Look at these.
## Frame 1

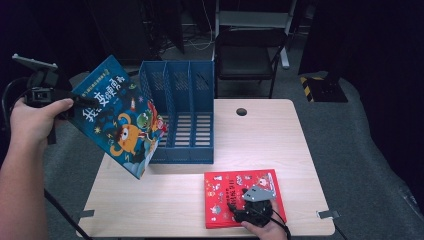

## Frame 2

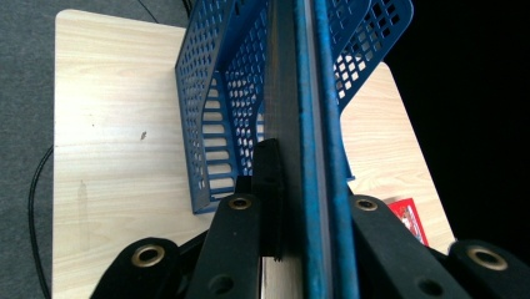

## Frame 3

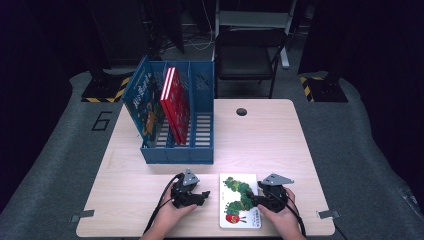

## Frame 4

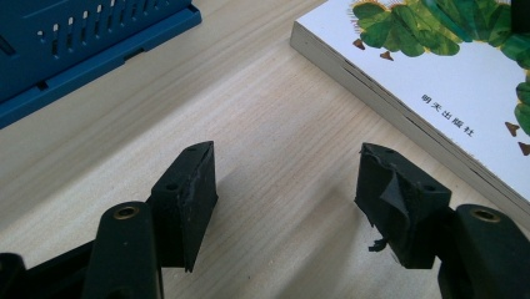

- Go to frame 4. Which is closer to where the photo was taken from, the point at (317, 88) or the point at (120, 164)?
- the point at (120, 164)
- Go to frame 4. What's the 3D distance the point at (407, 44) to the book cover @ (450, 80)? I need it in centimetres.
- 2.7cm
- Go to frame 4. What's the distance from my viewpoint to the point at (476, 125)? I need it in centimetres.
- 11.4cm
